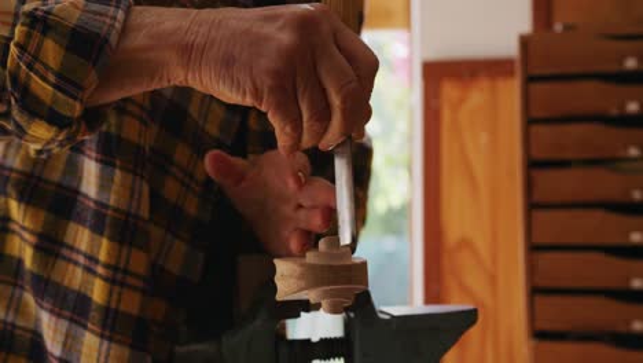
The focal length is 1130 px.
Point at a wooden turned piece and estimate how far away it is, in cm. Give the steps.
Location: (322, 277)
Opposite edges: (275, 279), (367, 274)
Span in pixels = sqrt((367 - 275)^2 + (279 - 274)^2) = 92 px
Real span: about 5.8 cm
Distance = focal length * real span / span in pixels = 1130 * 5.8 / 92 = 71.2 cm
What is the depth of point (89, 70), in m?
0.749
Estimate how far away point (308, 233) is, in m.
0.947
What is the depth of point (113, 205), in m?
0.905
